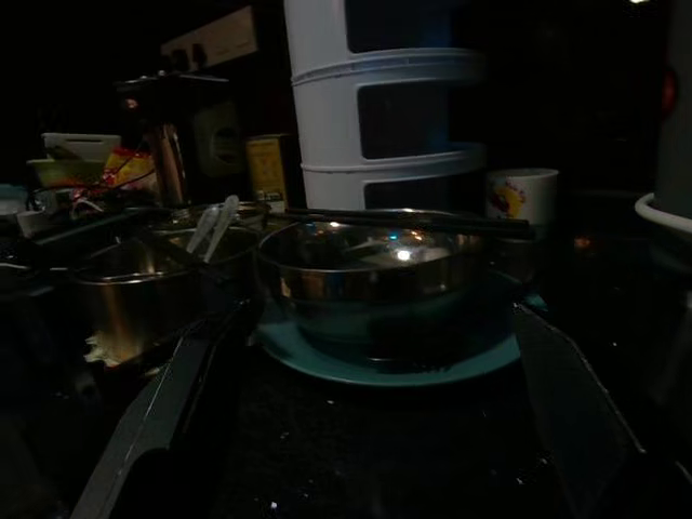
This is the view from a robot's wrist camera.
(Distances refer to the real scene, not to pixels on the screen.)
The spot at pixel (164, 380) and the spot at pixel (26, 423) sit about 28 centimeters from each other.
The Euclidean distance from the spot at pixel (21, 215) to the spot at pixel (323, 486) measures 82 centimeters.
Given the spot at pixel (38, 413) and the spot at pixel (164, 380), the farther one from the lens is the spot at pixel (38, 413).
Of the pair the spot at pixel (26, 423) and the spot at pixel (323, 486), the one farther out is the spot at pixel (26, 423).
Of the two, the spot at pixel (473, 335) and the spot at pixel (21, 215), the farther is the spot at pixel (21, 215).
